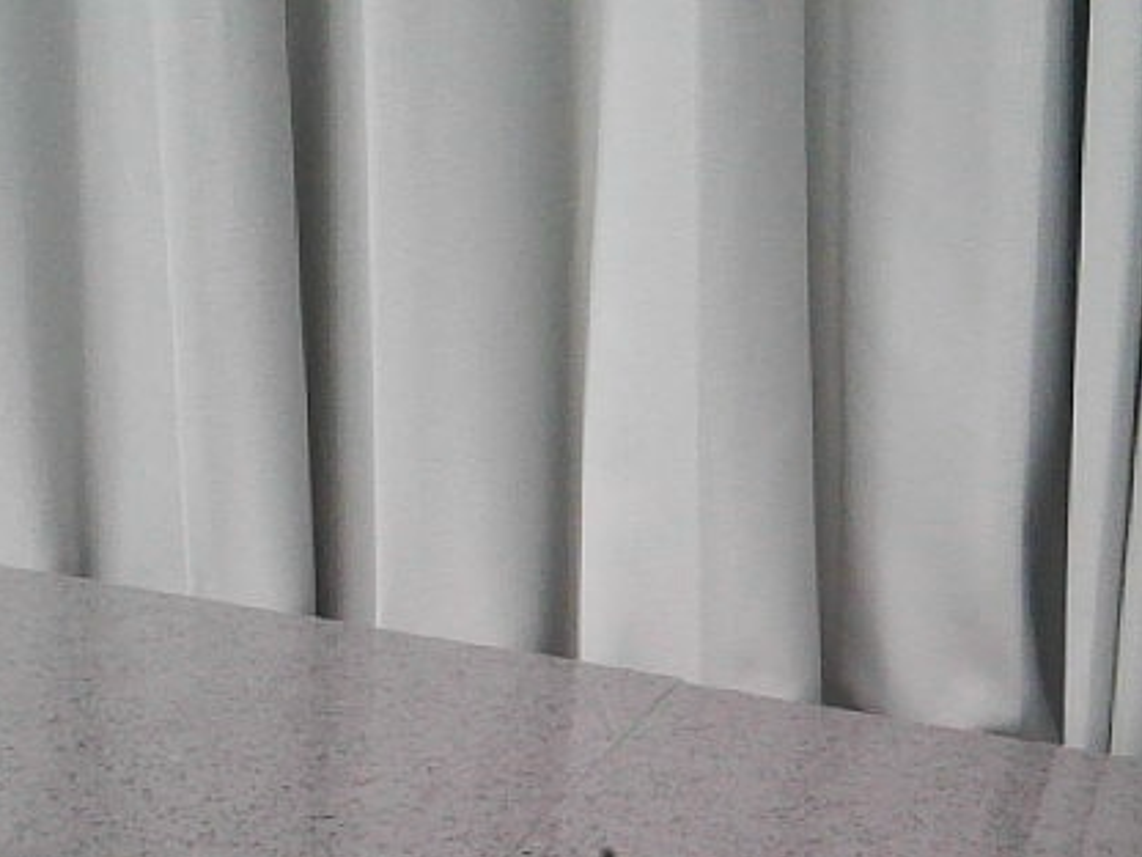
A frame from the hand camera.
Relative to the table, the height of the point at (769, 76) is 28.3 centimeters.
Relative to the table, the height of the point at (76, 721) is 0.0 centimeters.
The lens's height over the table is 21.4 centimeters.
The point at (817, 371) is 15.6 centimeters above the table.
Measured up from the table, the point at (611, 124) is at 26.1 centimeters.
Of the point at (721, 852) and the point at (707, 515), the point at (707, 515) is higher.
